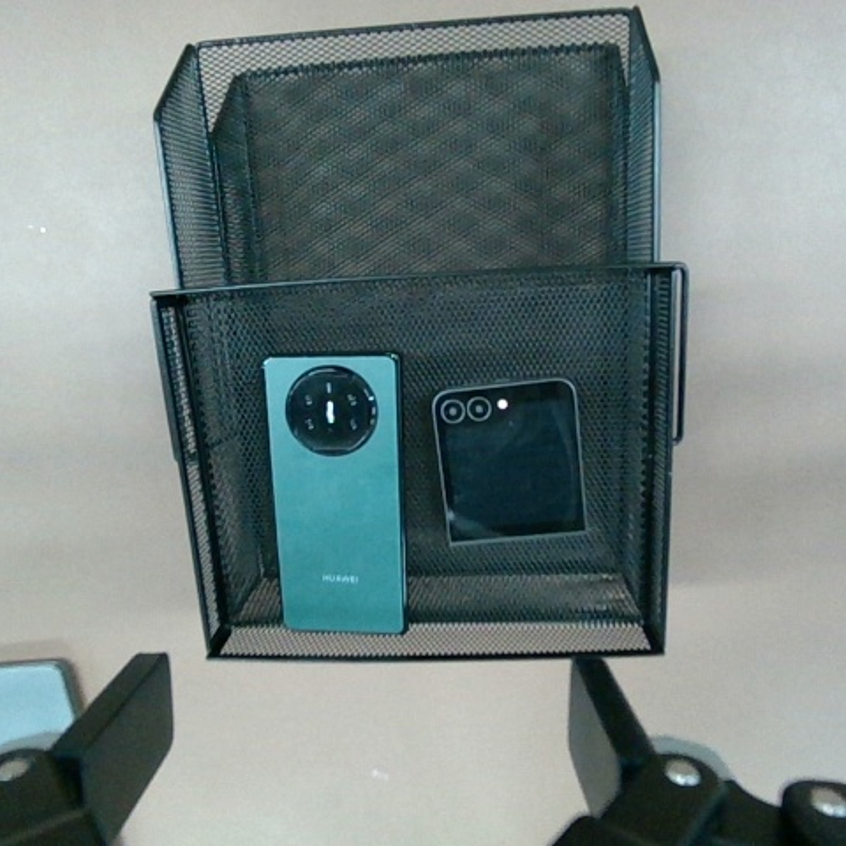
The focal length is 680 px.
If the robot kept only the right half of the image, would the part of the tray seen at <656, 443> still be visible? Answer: Yes
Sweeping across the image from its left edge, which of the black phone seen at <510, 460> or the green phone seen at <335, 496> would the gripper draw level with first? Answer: The green phone
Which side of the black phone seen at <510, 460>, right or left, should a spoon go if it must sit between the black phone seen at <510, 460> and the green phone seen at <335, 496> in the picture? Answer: Left
